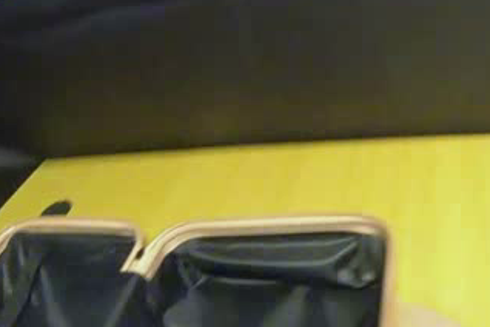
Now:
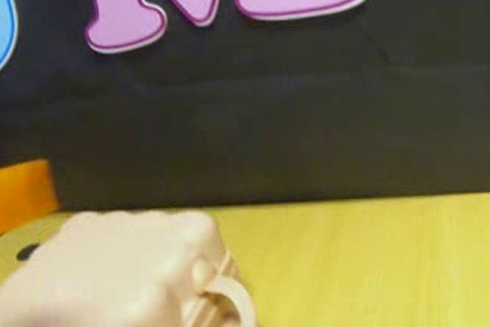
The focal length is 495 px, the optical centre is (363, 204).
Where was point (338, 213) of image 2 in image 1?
[477, 154]
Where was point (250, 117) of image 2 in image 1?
[387, 30]
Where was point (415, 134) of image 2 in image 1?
out of view
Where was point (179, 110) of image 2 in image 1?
[285, 18]
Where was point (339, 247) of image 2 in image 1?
out of view
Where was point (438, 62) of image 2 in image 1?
out of view
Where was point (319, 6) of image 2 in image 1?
out of view
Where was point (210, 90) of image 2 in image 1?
out of view
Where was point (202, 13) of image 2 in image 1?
out of view
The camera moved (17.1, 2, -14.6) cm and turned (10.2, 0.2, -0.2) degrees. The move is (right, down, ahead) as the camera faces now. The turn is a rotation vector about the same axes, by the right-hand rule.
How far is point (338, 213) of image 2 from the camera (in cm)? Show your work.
In image 1: (477, 154)
Lens distortion: too large to triangulate
Depth by eye ≈ 72.4 cm
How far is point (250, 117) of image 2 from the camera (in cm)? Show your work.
In image 1: (387, 30)
Lens distortion: too large to triangulate
Depth by eye ≈ 63.0 cm
